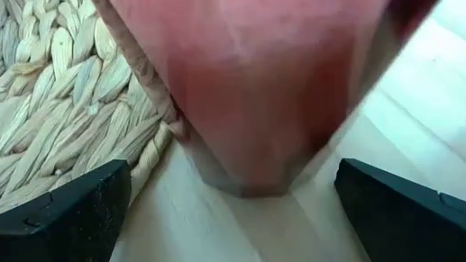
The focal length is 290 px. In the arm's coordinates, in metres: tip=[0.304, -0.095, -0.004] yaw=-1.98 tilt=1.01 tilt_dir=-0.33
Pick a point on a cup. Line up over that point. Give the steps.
Cup: at (258, 70)
Where the gripper would land: (239, 170)
Gap right in the image ≈ 0.005 m
Gap up in the image ≈ -0.007 m (measured in the arm's xy plane; from this camera angle, the point appears above the landing spot)
Image right, in the arm's axes = (cos(yaw), sin(yaw)) = (cos(-1.98), sin(-1.98)) = (-0.398, -0.917)
Image up, in the arm's axes = (-sin(yaw), cos(yaw)) = (0.917, -0.398)
Move = gap right × image right + gap up × image up = 0.005 × (-0.398, -0.917) + (-0.007) × (0.917, -0.398) = (-0.008, -0.002) m
Target = tip + move = (0.304, -0.095) + (-0.008, -0.002) = (0.296, -0.097) m
Length of the move = √((-0.008)² + (-0.002)²) = 0.008 m
Lined up before moving (within 0.02 m)? 0.008 < 0.02, so yes
